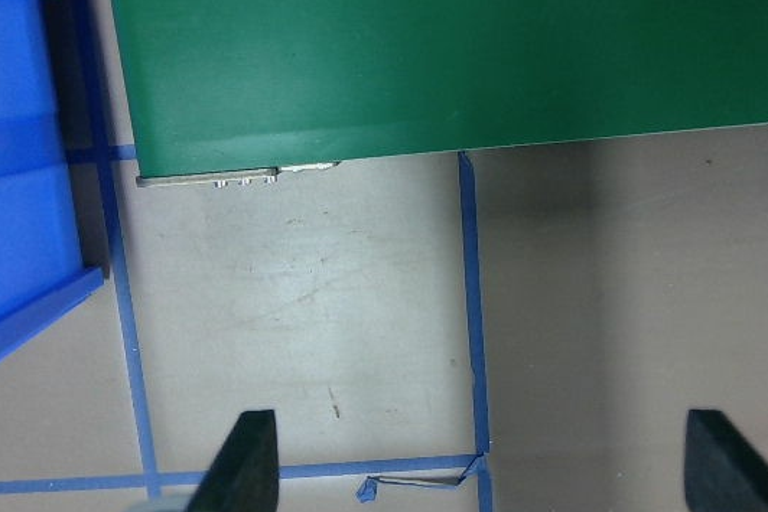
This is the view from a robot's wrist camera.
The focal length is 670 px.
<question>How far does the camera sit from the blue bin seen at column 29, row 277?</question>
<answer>15.3 inches</answer>
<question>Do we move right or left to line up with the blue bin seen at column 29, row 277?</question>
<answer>left</answer>
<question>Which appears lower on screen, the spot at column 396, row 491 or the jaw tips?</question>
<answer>the spot at column 396, row 491</answer>
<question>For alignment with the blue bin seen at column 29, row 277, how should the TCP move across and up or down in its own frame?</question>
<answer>9.8 inches to the left and 0.9 inches down</answer>
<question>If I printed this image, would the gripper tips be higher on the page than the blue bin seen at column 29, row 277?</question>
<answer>no</answer>
